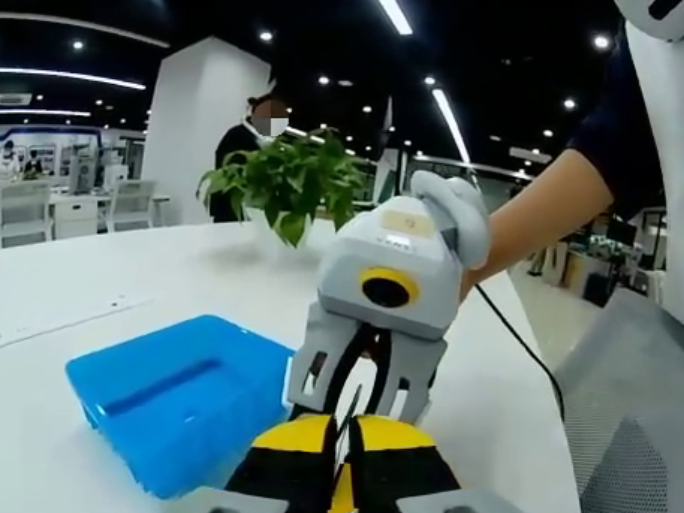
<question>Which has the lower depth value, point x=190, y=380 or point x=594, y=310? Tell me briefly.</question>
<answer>Looks like point x=190, y=380.</answer>
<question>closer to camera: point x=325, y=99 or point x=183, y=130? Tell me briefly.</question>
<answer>I'd say point x=183, y=130.</answer>
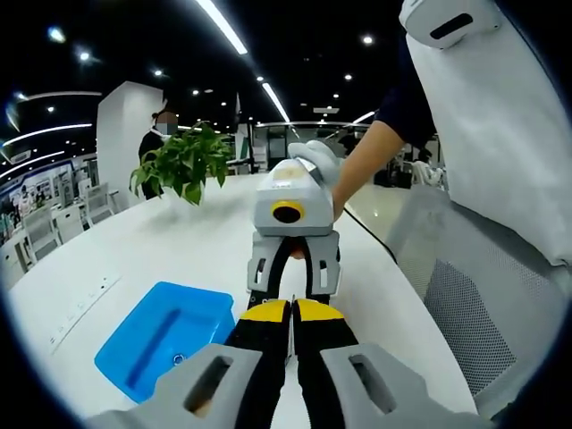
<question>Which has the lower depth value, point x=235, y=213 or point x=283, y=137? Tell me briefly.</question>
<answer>Looks like point x=235, y=213.</answer>
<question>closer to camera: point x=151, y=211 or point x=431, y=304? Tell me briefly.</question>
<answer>I'd say point x=431, y=304.</answer>
